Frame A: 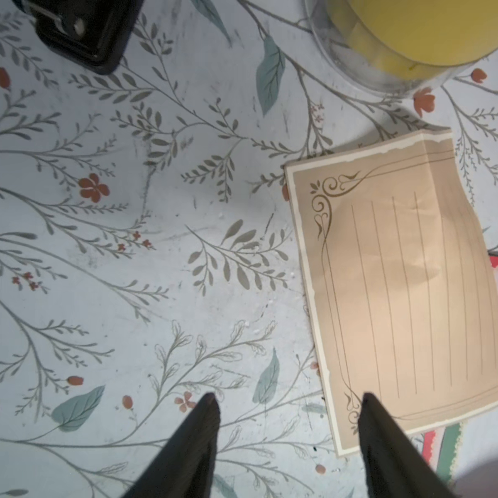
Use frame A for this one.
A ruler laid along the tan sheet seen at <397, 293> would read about 19 cm.
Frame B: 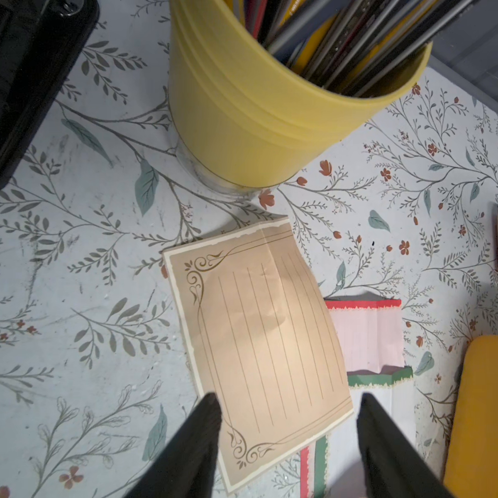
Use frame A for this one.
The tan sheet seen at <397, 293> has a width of 13 cm.
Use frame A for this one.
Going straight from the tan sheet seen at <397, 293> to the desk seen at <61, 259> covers 19 cm.
